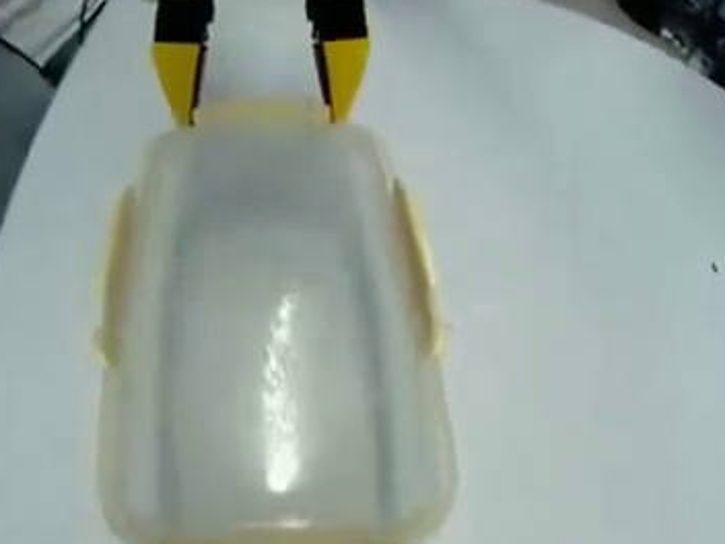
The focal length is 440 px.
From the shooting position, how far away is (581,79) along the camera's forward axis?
1.422 feet

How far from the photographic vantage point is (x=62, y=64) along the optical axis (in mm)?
562

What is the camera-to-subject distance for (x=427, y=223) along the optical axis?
0.882 feet

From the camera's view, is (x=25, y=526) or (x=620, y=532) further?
(x=620, y=532)

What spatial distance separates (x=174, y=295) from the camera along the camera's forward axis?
0.592 feet

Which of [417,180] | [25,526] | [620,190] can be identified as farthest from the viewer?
[620,190]

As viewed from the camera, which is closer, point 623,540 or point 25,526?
point 25,526

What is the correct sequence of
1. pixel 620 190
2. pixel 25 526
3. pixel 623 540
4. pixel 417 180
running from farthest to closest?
pixel 620 190, pixel 417 180, pixel 623 540, pixel 25 526

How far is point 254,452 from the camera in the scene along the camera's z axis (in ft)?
0.499

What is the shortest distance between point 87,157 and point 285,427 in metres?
0.246

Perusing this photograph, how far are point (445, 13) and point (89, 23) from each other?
0.588m

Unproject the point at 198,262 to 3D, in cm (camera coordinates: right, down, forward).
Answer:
(-7.4, -0.6, 19.0)

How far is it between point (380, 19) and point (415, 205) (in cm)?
26.8

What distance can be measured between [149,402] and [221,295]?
5.6 cm

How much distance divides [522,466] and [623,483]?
78 millimetres

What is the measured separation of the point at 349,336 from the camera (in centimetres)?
18.3

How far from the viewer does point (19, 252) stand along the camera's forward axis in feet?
0.717

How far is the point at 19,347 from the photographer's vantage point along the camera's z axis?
18.9cm

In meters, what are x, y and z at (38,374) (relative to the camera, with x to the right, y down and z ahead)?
(-0.175, 0.050, 0.184)

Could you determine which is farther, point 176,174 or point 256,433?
point 176,174

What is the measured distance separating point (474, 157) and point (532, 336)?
0.457 feet

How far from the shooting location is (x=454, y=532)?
0.179 metres

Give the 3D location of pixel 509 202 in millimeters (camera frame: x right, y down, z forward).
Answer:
(104, -51, 292)
